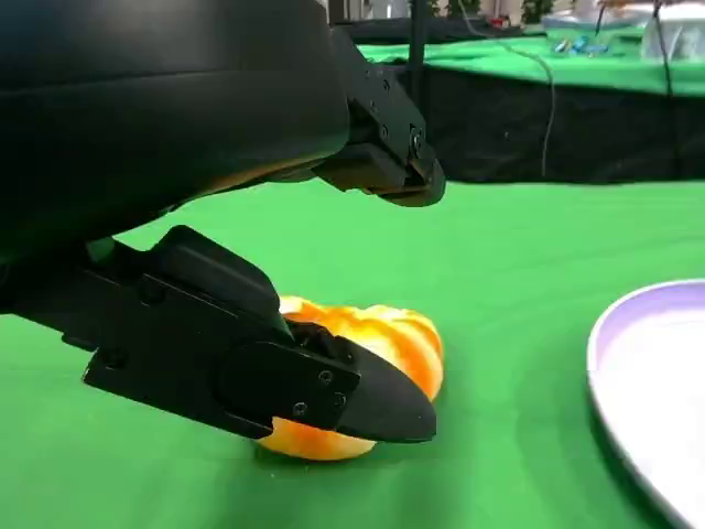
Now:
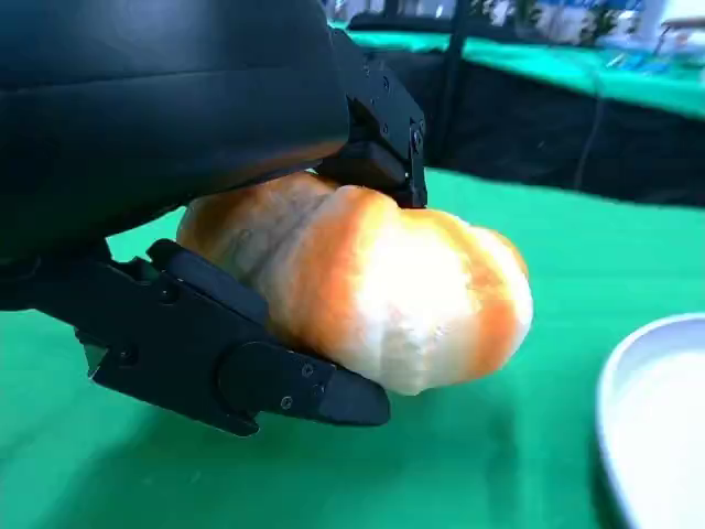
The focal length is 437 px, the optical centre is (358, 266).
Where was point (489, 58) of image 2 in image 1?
[449, 61]
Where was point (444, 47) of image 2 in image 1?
[406, 56]
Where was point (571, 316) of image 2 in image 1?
[557, 300]
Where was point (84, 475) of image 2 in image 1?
[221, 484]
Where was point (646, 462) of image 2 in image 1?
[626, 407]
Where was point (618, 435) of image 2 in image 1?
[604, 391]
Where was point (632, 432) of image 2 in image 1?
[615, 387]
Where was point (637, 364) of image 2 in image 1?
[612, 334]
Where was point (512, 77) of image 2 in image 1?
[472, 76]
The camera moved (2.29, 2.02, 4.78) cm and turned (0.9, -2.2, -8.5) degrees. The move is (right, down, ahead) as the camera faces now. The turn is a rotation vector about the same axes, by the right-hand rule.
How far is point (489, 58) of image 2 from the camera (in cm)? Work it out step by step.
Same point in image 1: (449, 61)
Lens distortion: small
Corrected for the turn = (449, 61) rotated by (-0.9, 2.2, 8.5) degrees = (495, 84)
Shift in y = 84 - 58 = 26 px
Pixels from centre = 84 - 266 = -182 px
Depth = (focal length * move down - pixels from centre * move ahead) / shift = (437 * 2.02 - (-182) * 4.78) / 26 = (882.74 - (-869.96)) / 26 = 1752.7 / 26 = 67.4 cm
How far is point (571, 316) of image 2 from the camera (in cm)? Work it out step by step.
Same point in image 1: (557, 300)
Lens distortion: small
Corrected for the turn = (557, 300) rotated by (-0.9, 2.2, 8.5) degrees = (570, 338)
Shift in y = 338 - 316 = 22 px
Pixels from centre = 338 - 266 = 72 px
Depth = (focal length * move down - pixels from centre * move ahead) / shift = (437 * 2.02 - 72 * 4.78) / 22 = (882.74 - 344.16) / 22 = 538.58 / 22 = 24.5 cm
